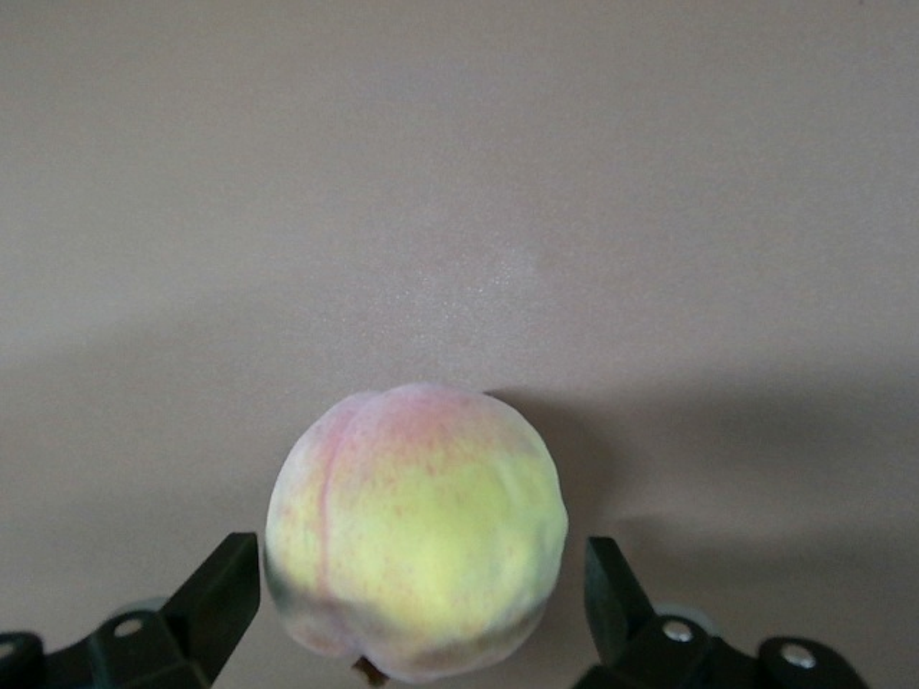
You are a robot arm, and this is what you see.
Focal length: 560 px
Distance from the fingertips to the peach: 4.7 centimeters.
